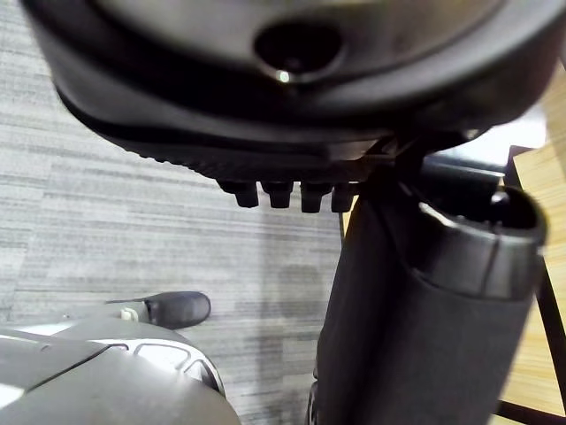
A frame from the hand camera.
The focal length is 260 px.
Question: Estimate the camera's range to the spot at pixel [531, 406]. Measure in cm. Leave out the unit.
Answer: 24.7

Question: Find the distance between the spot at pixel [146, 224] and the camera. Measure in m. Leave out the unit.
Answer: 0.544

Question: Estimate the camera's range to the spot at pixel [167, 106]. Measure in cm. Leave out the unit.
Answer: 4.8

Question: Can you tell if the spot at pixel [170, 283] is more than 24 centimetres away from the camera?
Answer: yes

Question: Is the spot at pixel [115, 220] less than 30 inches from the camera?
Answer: yes

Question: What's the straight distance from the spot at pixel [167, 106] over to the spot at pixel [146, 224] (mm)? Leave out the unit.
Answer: 572

